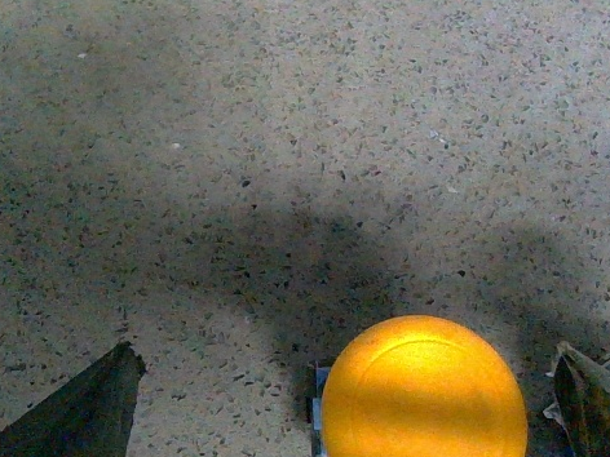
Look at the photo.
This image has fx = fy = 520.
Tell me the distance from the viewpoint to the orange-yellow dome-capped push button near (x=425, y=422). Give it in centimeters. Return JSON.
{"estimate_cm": 8.3}
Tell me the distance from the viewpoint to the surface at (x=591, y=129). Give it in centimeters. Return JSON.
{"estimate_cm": 19.4}
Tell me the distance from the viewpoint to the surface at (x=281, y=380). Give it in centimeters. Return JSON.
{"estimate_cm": 15.8}
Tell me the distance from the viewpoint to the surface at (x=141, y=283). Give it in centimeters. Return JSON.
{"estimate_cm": 16.7}
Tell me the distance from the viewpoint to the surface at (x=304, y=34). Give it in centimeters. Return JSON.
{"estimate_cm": 20.6}
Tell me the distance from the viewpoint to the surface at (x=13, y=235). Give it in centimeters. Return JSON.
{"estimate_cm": 17.2}
